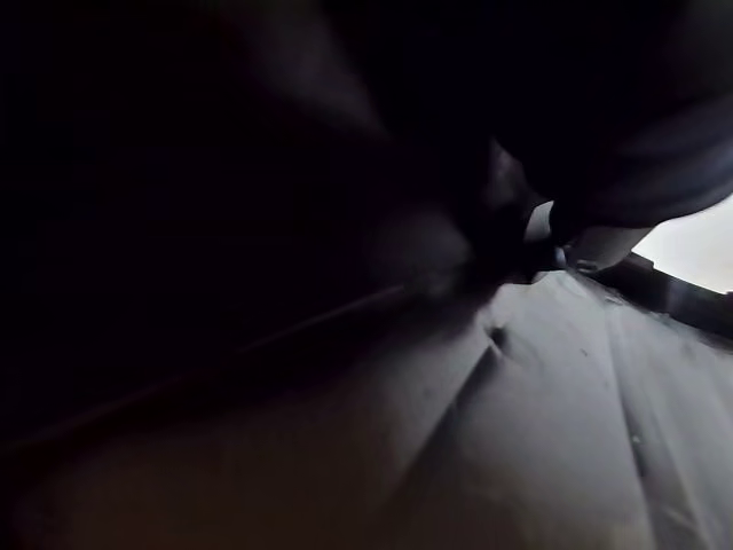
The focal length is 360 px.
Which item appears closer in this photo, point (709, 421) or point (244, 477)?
point (244, 477)

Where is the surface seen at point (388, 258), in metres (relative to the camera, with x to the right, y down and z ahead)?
(0.004, -0.010, 0.100)

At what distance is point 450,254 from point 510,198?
0.03m

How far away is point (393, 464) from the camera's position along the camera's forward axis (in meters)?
0.09

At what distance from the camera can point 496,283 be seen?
133 millimetres

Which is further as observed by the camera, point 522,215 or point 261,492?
point 522,215

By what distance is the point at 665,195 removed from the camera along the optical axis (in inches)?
2.91

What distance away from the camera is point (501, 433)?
0.339 feet

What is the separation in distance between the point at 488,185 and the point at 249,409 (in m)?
0.09

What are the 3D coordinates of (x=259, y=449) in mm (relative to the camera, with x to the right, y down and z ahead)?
(-25, 34, 78)

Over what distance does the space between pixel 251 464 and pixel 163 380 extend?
0.03 m

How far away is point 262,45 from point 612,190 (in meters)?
0.07

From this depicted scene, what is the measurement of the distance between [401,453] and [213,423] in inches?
1.76

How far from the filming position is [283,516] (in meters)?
0.07

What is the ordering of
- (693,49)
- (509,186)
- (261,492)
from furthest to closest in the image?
1. (509,186)
2. (261,492)
3. (693,49)

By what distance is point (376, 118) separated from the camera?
81 mm

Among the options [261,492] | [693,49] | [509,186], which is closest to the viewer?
[693,49]

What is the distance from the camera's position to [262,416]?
84mm

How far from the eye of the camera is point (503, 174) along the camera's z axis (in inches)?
4.10

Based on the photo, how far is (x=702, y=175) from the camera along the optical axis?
0.07 meters

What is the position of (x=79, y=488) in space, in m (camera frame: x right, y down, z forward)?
(-0.052, 0.034, 0.063)

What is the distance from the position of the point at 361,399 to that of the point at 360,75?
76mm

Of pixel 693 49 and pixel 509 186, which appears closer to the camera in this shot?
pixel 693 49
